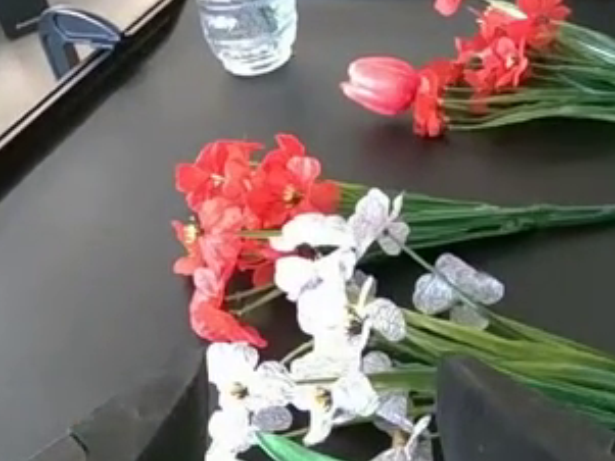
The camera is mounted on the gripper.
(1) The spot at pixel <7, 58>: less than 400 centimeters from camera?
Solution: yes
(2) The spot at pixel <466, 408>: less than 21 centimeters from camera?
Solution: yes
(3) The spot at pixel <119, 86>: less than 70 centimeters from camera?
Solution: yes
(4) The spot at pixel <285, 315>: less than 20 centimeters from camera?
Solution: no
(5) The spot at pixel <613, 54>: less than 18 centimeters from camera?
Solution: no
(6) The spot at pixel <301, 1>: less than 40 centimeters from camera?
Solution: no
